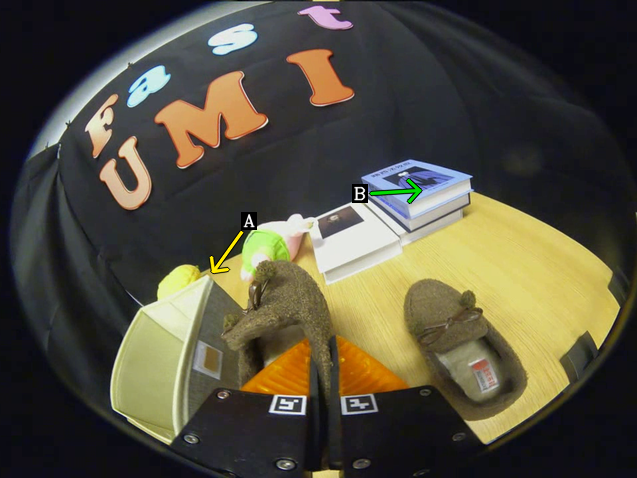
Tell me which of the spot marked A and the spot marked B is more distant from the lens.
the spot marked A

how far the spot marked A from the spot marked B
about 0.683 m

